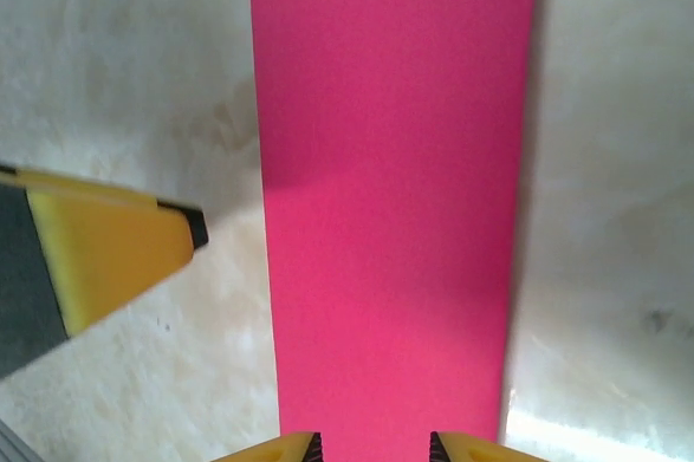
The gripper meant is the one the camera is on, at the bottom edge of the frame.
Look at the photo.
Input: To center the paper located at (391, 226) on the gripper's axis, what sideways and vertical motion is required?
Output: right: 1 cm / up: 2 cm
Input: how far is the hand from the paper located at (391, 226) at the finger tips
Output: about 8 cm
